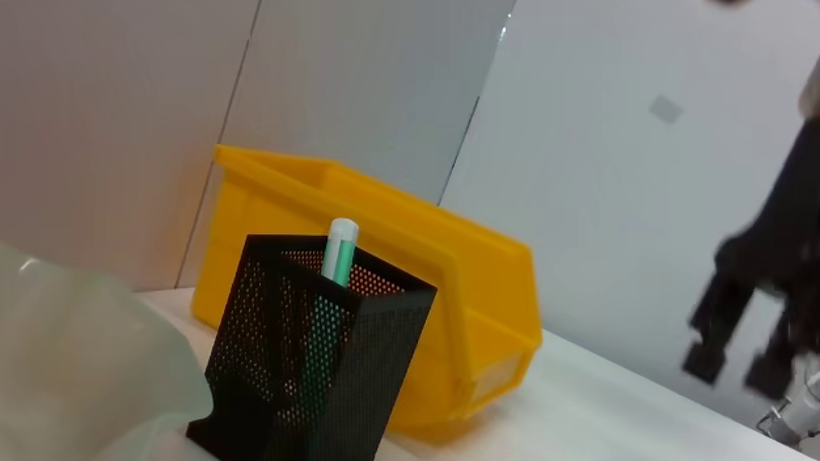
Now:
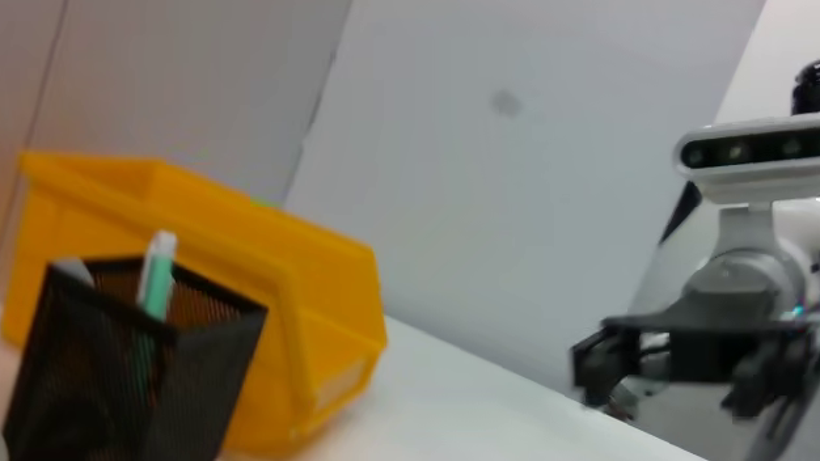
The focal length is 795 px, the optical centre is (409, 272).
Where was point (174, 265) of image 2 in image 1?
[354, 246]
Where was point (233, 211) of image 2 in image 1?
[398, 209]
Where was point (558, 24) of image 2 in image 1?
[726, 31]
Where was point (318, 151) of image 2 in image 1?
[473, 161]
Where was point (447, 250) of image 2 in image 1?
[600, 261]
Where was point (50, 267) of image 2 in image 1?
[250, 240]
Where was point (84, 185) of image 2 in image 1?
[271, 176]
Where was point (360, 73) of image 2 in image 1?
[518, 85]
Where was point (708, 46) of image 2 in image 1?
out of view
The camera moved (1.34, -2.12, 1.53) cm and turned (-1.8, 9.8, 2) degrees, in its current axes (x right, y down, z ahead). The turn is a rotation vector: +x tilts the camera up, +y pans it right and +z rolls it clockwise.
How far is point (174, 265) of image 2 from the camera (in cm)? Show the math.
In image 1: (354, 246)
Lens distortion: small
Without the rotation = (354, 246) rotated by (1.8, -9.8, -2) degrees = (213, 224)
Parallax in y = 224 − 265 = -41 px
Pixels from centre = 224 − 272 = -48 px
Depth = (focal length × move down − pixels from centre × move ahead) ÷ parallax = (795 × (-2.12) − (-48) × 1.53) ÷ (-41) = (-1685.4 − (-73.44)) ÷ (-41) = -1611.96 ÷ (-41) = 39.3 cm
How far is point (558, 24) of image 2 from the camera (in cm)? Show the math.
In image 1: (726, 31)
Lens distortion: small
Without the rotation = (726, 31) rotated by (1.8, -9.8, -2) degrees = (571, 8)
Parallax in y = 8 − 24 = -16 px
Pixels from centre = 8 − 272 = -264 px
Depth = (focal length × move down − pixels from centre × move ahead) ÷ parallax = (795 × (-2.12) − (-264) × 1.53) ÷ (-16) = (-1685.4 − (-403.92)) ÷ (-16) = -1281.48 ÷ (-16) = 80.1 cm
